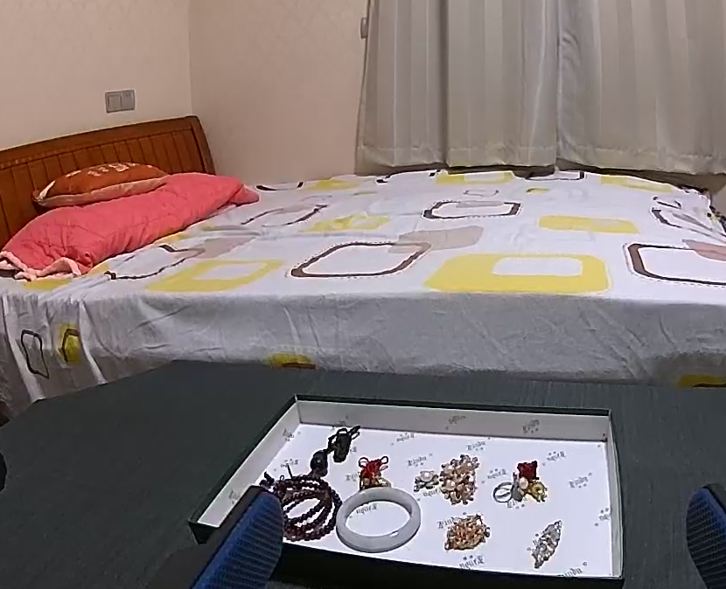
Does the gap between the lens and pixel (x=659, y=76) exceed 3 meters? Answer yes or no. No.
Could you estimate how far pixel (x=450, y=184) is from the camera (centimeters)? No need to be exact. 180 centimeters.
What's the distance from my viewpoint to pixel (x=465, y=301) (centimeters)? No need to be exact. 70 centimeters.
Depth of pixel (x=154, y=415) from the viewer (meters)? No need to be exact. 0.66 meters.
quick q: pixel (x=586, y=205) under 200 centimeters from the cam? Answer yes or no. Yes.
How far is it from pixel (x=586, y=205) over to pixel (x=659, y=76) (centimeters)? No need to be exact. 80 centimeters.
